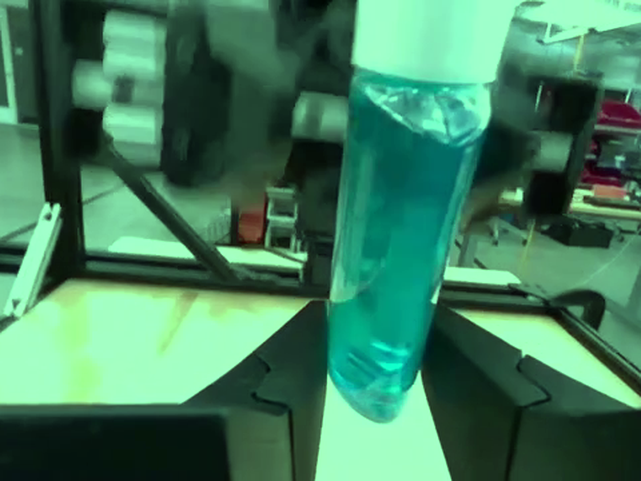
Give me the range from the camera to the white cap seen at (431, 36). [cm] The photo places the white cap seen at (431, 36) at a depth of 5.8 centimetres.
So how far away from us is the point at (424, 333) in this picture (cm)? In this image, the depth of the point at (424, 333) is roughly 8.5 centimetres.
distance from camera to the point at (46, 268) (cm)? The distance between the lens and the point at (46, 268) is 58.0 centimetres.
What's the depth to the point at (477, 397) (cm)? The point at (477, 397) sits 6.8 centimetres from the camera.
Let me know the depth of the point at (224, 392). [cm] The point at (224, 392) appears at a camera distance of 6.1 centimetres.
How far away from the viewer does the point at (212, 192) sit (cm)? The distance from the camera to the point at (212, 192) comes out to 13.3 centimetres.
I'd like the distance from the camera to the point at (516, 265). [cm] The photo places the point at (516, 265) at a depth of 350.0 centimetres.
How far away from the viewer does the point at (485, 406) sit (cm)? From the lens, the point at (485, 406) is about 6.5 centimetres away.
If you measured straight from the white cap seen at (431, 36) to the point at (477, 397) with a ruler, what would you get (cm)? In the real scene, the white cap seen at (431, 36) and the point at (477, 397) are separated by 5.5 centimetres, point to point.
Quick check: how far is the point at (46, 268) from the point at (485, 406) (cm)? Measured point to point, the point at (46, 268) and the point at (485, 406) are 64.8 centimetres apart.
